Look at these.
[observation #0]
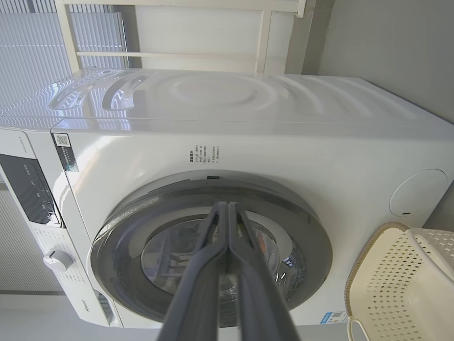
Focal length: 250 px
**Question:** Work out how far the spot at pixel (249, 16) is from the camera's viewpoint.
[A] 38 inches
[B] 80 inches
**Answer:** A

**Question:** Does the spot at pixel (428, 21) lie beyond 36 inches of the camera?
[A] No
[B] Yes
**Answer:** A

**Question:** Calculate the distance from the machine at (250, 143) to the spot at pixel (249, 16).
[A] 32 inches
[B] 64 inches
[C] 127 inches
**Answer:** A

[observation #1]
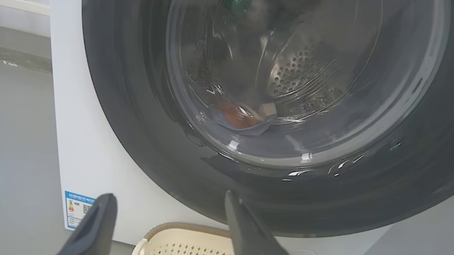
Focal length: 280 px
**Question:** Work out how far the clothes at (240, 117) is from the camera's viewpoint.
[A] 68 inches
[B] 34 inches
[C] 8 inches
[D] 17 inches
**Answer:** D

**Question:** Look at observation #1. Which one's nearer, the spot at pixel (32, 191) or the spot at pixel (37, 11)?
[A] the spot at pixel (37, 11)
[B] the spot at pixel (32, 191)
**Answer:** B

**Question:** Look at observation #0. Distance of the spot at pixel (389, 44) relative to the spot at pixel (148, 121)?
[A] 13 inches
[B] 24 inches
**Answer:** B

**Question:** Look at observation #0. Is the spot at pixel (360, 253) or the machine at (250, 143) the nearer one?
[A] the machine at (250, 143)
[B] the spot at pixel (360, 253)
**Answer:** A

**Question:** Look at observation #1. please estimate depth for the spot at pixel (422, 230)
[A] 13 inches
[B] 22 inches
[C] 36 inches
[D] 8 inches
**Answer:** C

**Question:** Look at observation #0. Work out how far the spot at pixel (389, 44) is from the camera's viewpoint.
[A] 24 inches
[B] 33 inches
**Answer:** A

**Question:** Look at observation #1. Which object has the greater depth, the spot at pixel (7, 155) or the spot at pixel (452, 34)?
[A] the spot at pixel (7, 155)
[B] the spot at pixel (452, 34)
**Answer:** A

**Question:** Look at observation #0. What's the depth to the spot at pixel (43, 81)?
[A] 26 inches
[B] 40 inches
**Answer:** B

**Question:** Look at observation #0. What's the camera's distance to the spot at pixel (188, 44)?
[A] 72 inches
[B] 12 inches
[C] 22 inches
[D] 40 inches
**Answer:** D

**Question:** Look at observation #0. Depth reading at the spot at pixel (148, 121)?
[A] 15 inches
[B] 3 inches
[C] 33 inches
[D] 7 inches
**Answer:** A

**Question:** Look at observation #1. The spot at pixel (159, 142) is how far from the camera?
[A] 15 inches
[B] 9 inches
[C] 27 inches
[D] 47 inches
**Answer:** A

